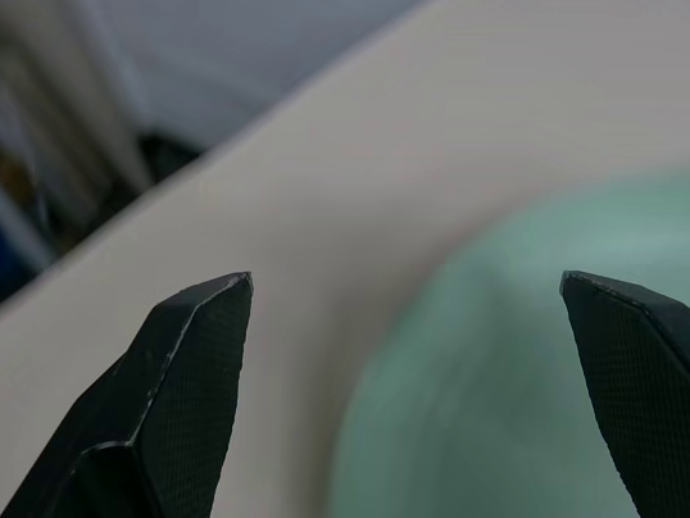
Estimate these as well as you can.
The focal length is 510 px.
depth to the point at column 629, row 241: 16.7 centimetres
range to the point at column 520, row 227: 17.2 centimetres
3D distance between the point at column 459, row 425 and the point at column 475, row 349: 2.4 centimetres
